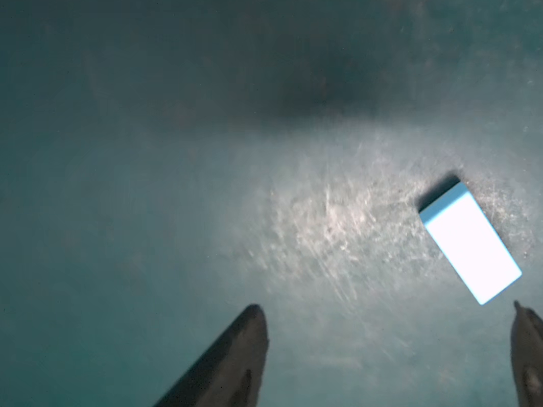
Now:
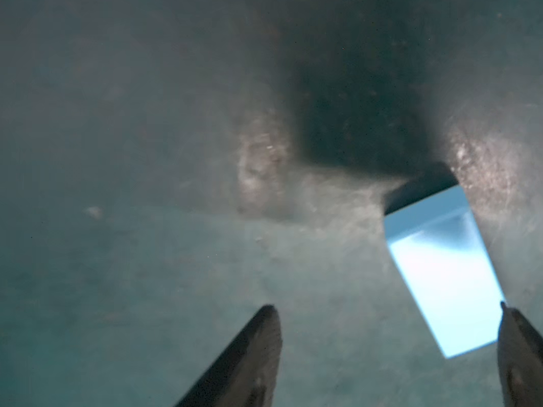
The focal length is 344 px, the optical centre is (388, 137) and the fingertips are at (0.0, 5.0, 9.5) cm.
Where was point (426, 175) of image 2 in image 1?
[439, 180]
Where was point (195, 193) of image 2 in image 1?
[297, 227]
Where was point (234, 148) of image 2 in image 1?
[322, 189]
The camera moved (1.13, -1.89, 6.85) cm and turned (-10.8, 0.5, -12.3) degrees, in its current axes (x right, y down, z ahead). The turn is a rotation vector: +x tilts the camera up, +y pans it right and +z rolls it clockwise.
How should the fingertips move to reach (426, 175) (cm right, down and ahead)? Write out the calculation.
In image 1: (439, 180)
Lens distortion: small
Without the rotation = (439, 180) rotated by (10.8, -0.5, 12.3) degrees = (432, 125)
Disparity in y = 125 - 175 = -50 px
Pixels from centre = 125 - 137 = -12 px
Depth = (focal length * move down - pixels from centre * move ahead) / disparity = (344 * (-1.89) - (-12) * 6.85) / (-50) = (-650.16 - (-82.2)) / (-50) = -567.96 / (-50) = 11.4 cm
Right of the camera = (x - centre x) * depth / focal length = (426 - 388) * 11.4 / 344 = 1.3 cm
Down from the camera = (y - centre y) * depth / focal length = (175 - 137) * 11.4 / 344 = 1.3 cm
Offset = (right, down, depth) - fingertips = (1.3, 1.3, 11.4) - (0.0, 5.0, 9.5) = (1.3, -3.7, 1.9) cm
Between the fingers? no
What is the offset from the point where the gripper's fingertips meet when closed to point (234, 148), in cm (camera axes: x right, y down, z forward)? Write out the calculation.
In image 1: (322, 189)
Lens distortion: small
Without the rotation = (322, 189) rotated by (10.8, -0.5, 12.3) degrees = (317, 109)
Disparity in x = 317 - 234 = 83 px
Pixels from centre = 317 - 388 = -71 px
Depth = (focal length * move right - pixels from centre * move ahead) / disparity = (344 * 1.13 - (-71) * 6.85) / 83 = (388.72 - (-486.35)) / 83 = 875.07 / 83 = 10.5 cm
Right of the camera = (x - centre x) * depth / focal length = (234 - 388) * 10.5 / 344 = -4.7 cm
Down from the camera = (y - centre y) * depth / focal length = (148 - 137) * 10.5 / 344 = 0.3 cm
Offset = (right, down, depth) - fingertips = (-4.7, 0.3, 10.5) - (0.0, 5.0, 9.5) = (-4.7, -4.7, 1.0) cm
Between the fingers? no
